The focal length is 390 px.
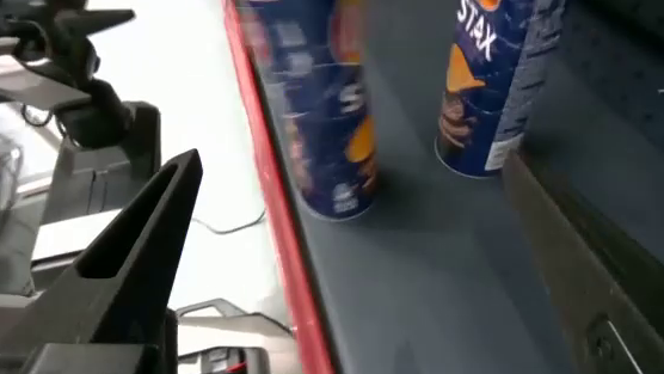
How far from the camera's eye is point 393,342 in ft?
0.851

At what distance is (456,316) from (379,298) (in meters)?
0.052

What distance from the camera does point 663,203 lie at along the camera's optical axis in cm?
29.2

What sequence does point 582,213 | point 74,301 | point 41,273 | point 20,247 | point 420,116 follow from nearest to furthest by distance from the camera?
point 74,301 < point 582,213 < point 420,116 < point 41,273 < point 20,247

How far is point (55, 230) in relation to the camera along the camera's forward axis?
48.3cm

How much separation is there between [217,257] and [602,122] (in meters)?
1.234

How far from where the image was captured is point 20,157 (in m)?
1.758

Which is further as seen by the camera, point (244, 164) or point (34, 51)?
point (244, 164)

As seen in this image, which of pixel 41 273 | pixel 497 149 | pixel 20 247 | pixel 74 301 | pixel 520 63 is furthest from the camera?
pixel 20 247

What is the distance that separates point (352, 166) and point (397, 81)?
0.560 ft

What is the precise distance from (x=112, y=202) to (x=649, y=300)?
557 mm

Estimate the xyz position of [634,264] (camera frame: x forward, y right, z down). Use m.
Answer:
(0.080, 0.061, 0.016)

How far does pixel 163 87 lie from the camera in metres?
1.885

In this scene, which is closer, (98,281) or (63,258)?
(98,281)

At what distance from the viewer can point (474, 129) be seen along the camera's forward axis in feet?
0.900

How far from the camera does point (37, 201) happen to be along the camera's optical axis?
163.1 centimetres

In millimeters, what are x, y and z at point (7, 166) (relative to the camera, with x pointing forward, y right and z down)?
(1755, -1504, -94)

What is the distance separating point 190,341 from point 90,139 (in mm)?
629

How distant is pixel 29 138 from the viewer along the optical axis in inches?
68.86

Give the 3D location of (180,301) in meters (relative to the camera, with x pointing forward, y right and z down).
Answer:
(1.274, -0.494, 0.375)

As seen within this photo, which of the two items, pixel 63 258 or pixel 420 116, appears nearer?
pixel 420 116

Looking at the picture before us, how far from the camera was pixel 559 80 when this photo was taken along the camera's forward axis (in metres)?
0.372

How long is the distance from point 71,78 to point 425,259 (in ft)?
1.494
